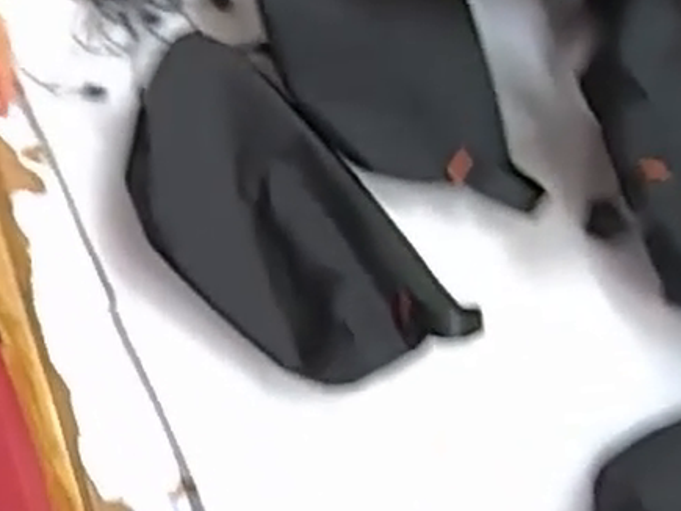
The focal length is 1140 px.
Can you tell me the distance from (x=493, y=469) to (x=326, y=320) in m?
0.113

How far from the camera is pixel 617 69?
20.83 inches

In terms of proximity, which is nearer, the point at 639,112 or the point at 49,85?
the point at 639,112

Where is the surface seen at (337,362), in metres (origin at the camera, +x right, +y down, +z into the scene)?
(-0.002, 0.051, 0.539)

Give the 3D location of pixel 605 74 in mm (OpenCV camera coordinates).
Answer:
(123, -84, 534)

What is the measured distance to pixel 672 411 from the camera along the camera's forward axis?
22.20 inches

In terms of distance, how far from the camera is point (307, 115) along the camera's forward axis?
1.817ft

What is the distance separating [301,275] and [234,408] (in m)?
0.078

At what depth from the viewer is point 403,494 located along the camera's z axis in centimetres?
55.1

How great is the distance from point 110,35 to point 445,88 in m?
0.173

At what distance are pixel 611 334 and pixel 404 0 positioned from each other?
195 mm

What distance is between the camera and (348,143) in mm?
558

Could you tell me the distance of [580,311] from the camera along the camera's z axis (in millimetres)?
573

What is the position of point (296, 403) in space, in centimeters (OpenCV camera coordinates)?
(-2.2, 7.3, 56.0)

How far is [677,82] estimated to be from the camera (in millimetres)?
526

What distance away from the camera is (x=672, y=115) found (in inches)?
20.92

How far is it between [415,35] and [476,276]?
12.4 cm

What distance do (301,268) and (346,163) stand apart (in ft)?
0.189

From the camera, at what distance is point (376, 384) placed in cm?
55.4
